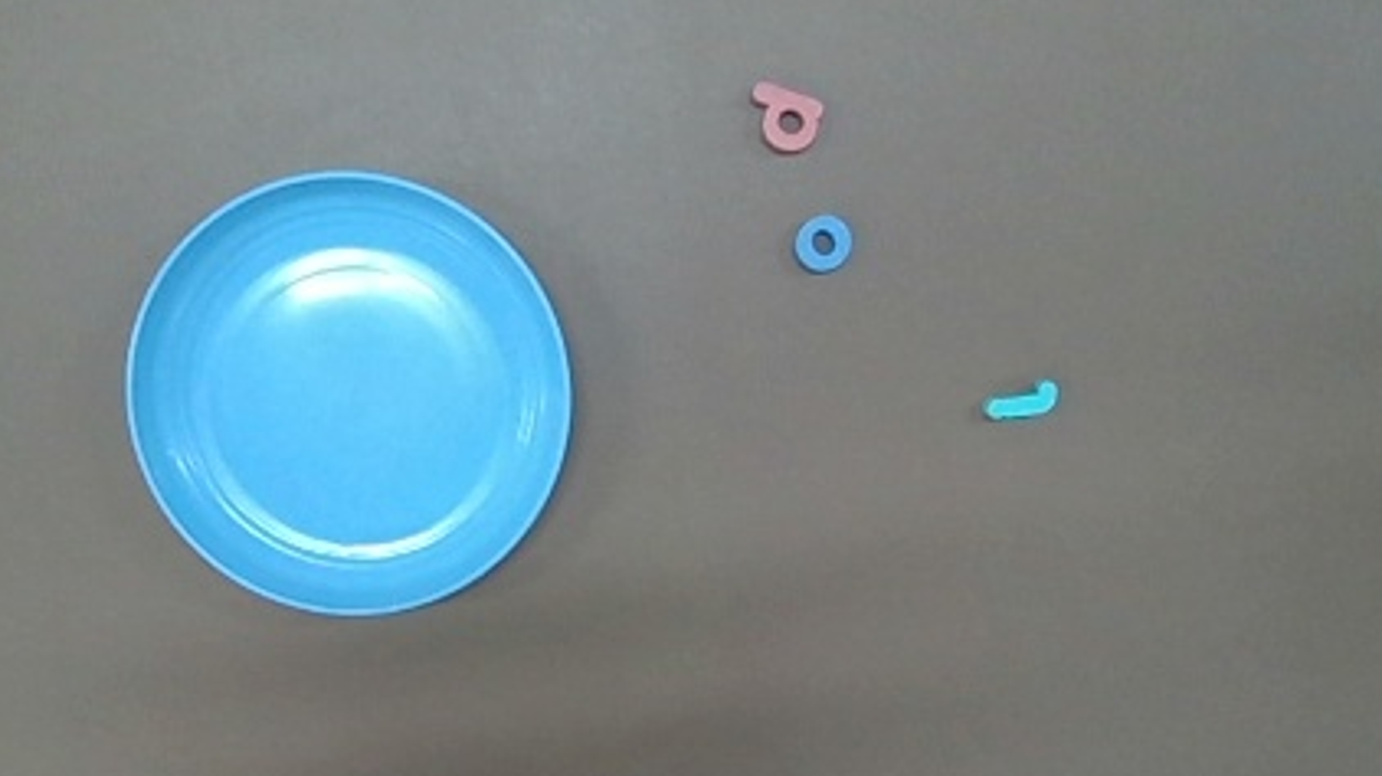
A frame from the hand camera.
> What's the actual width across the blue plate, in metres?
about 0.196 meters
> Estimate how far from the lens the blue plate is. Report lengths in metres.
about 0.581 meters
